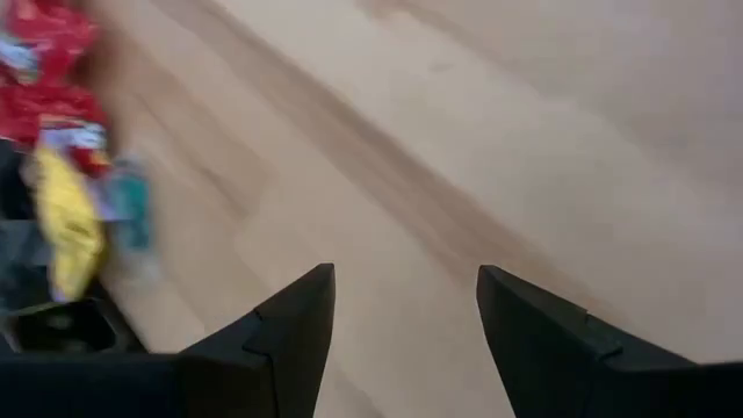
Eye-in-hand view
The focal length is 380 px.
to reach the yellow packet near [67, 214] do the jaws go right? No.
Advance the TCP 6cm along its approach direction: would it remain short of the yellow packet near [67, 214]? Yes.
